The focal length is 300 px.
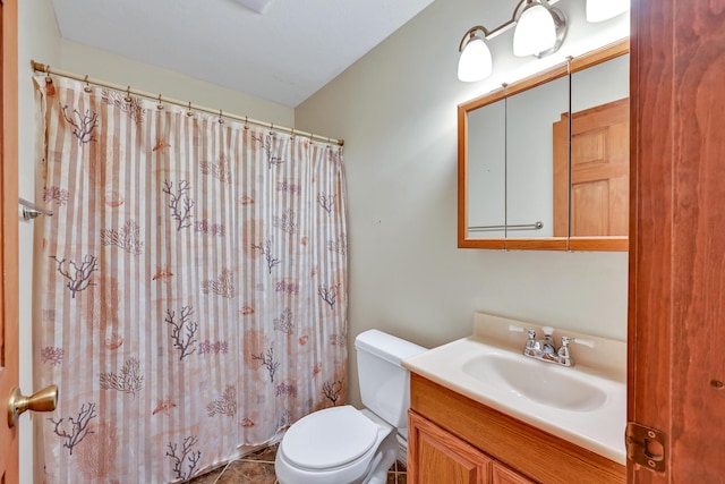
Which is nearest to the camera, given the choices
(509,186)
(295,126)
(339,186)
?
(509,186)

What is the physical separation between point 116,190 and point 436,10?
175cm

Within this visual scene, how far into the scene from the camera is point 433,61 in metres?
1.48

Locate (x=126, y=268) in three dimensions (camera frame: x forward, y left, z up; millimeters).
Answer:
(1384, 1099, -121)

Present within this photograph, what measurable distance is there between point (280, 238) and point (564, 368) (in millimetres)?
1532

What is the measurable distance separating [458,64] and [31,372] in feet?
7.11

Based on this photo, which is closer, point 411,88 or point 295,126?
point 411,88

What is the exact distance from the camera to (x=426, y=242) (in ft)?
5.03

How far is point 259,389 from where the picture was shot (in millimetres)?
1781

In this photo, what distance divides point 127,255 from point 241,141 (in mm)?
830

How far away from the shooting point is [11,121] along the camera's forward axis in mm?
584

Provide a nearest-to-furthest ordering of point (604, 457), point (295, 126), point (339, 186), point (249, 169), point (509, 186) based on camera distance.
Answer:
point (604, 457) < point (509, 186) < point (249, 169) < point (339, 186) < point (295, 126)

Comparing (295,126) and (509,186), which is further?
(295,126)

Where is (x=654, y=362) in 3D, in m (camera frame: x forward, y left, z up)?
(0.37, -0.37, -0.15)

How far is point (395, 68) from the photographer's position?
167 centimetres

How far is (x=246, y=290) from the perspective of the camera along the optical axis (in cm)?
174

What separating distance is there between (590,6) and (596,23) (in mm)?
64

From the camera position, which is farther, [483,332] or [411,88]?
[411,88]

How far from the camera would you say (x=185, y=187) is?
1.54m

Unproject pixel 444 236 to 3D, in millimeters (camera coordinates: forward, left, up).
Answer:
(1444, -399, 27)

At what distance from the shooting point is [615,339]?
948mm

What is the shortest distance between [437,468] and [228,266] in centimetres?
135

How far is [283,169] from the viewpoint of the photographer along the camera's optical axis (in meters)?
1.87
